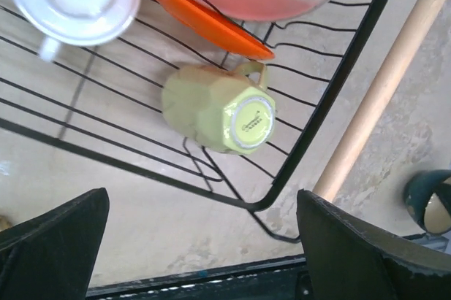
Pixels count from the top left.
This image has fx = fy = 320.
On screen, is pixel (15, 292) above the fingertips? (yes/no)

No

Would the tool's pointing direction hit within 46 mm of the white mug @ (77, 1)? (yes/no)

No

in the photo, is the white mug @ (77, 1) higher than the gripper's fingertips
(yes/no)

Yes

